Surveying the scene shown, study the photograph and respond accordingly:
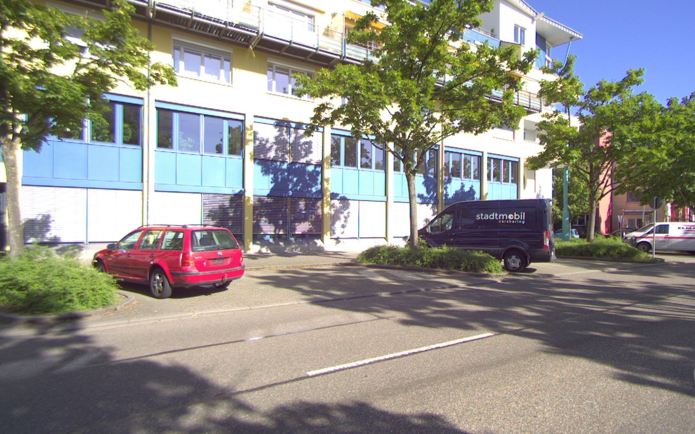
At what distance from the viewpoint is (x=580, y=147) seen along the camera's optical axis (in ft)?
58.1

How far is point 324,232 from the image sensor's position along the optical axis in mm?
18960

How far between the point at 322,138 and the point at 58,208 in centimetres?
1116

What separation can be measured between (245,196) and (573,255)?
16.0 meters

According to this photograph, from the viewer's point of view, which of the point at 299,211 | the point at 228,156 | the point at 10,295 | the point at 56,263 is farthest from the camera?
the point at 299,211

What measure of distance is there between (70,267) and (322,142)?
1341cm

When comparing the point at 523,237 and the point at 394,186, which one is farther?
the point at 394,186

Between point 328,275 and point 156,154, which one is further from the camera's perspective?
point 156,154

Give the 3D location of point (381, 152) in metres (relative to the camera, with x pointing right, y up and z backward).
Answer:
(1.94, 3.48, -21.24)

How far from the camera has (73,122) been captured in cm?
803

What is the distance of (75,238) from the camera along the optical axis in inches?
541

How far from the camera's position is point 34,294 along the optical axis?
6307 millimetres

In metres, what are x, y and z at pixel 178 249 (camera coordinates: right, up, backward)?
(-3.39, -0.63, -7.51)

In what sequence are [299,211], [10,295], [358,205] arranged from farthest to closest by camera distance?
1. [358,205]
2. [299,211]
3. [10,295]

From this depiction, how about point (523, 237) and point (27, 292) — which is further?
point (523, 237)

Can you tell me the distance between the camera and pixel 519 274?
11.8 metres

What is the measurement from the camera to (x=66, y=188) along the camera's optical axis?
1363 centimetres

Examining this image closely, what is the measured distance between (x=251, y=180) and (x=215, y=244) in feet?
30.9

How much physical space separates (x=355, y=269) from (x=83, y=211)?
10390 mm

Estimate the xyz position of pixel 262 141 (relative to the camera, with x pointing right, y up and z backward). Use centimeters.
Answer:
(-394, 337, -1743)

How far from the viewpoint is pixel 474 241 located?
44.8 feet

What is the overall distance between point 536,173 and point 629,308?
1203 inches

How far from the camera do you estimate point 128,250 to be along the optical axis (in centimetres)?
827
